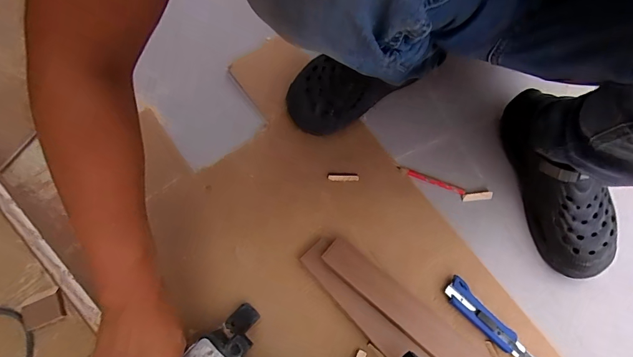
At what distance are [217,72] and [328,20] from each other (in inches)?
18.08

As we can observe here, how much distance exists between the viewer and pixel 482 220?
1.924ft

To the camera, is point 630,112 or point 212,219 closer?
point 630,112

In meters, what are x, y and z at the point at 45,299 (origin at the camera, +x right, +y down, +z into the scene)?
(-0.390, 0.175, 0.570)

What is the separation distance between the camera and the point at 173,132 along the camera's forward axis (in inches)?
24.42

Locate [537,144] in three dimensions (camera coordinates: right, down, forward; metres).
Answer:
(0.321, -0.049, 0.526)

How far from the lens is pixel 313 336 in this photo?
549mm

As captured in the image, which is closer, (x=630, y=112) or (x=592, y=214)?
(x=630, y=112)

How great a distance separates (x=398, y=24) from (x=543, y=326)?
52.4 cm

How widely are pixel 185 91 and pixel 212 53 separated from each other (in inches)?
3.03

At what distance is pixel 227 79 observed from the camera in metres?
0.66

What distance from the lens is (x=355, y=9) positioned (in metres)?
0.23

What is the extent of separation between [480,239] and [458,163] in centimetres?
13.0

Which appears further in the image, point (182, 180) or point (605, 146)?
point (182, 180)

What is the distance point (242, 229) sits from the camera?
0.59 meters

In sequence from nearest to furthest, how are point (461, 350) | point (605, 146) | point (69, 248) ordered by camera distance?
point (605, 146) < point (461, 350) < point (69, 248)

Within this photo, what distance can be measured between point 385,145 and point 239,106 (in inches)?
10.17

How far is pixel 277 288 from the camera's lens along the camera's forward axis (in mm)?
565

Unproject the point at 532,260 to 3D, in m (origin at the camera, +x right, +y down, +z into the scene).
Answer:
(0.341, 0.129, 0.565)

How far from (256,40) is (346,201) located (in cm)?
32.1

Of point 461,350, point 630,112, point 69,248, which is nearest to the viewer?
point 630,112

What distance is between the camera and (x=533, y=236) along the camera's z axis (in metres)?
0.58

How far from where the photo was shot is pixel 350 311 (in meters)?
0.55
